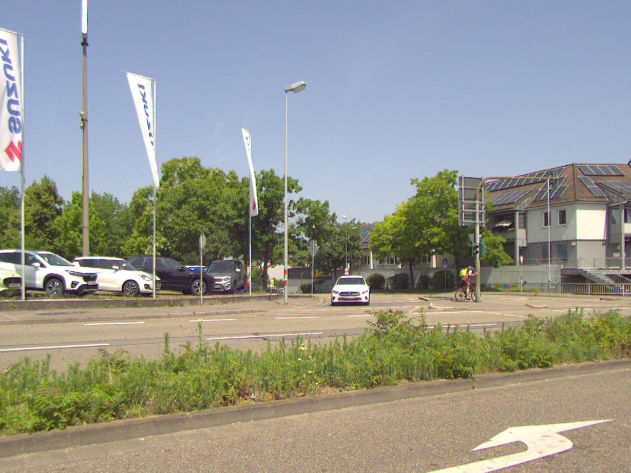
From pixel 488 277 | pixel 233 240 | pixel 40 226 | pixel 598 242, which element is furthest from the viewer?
pixel 40 226

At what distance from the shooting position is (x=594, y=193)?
4738cm

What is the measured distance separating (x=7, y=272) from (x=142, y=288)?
4.95 metres

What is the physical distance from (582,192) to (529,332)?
43431 mm

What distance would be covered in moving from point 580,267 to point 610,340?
38908 mm

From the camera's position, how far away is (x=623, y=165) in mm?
51981

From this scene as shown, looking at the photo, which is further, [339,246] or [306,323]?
[339,246]

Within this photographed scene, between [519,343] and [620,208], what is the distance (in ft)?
155

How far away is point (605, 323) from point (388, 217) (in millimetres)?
46035

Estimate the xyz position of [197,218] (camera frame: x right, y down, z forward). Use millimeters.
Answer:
(-9597, -1379, 40526)

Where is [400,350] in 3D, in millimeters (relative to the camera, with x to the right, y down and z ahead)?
(1090, 1431, 6628)

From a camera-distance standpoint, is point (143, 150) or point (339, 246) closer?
point (143, 150)

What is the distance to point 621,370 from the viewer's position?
8.25m

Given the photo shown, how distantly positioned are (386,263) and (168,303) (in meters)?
53.5

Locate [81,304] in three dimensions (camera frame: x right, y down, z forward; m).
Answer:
(-7.47, 2.09, 15.39)

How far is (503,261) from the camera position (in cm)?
5134

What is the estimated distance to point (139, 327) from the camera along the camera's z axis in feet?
37.4

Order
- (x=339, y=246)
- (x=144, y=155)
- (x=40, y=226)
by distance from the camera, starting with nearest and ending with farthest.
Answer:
1. (x=144, y=155)
2. (x=40, y=226)
3. (x=339, y=246)

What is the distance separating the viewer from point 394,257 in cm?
5972

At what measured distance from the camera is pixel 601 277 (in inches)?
1701

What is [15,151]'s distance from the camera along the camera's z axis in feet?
47.5

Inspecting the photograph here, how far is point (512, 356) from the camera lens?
758 cm
